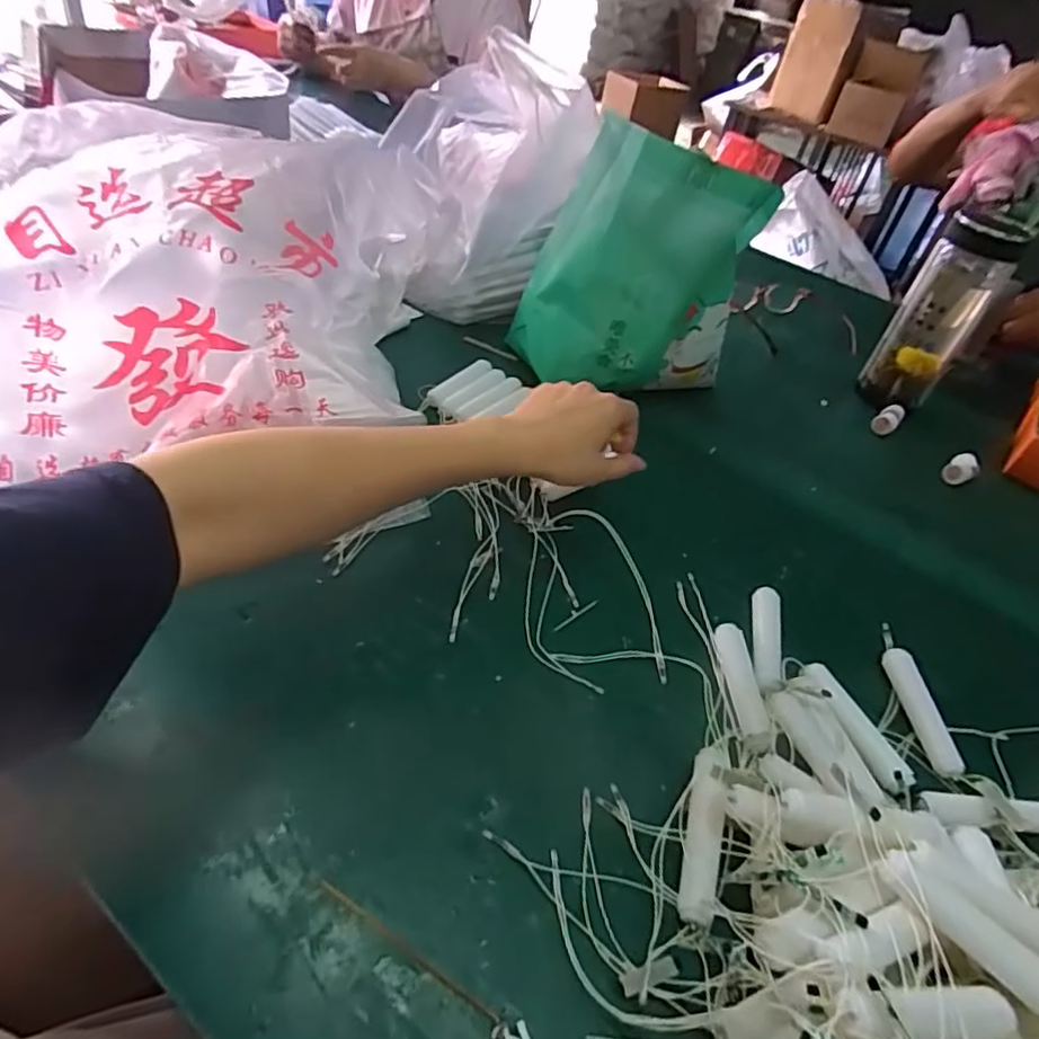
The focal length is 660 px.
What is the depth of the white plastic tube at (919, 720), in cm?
45.0
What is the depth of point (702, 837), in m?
0.34
